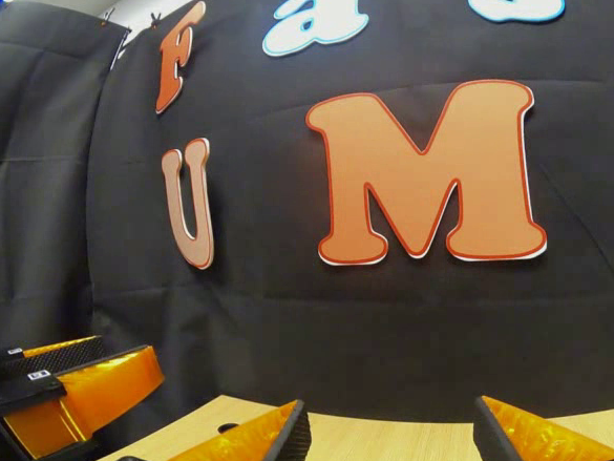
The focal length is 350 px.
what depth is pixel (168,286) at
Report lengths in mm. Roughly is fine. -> Around 781 millimeters.
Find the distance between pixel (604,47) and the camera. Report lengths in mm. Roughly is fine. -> Around 310 millimeters.
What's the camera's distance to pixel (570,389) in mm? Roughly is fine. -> Around 402 millimeters.
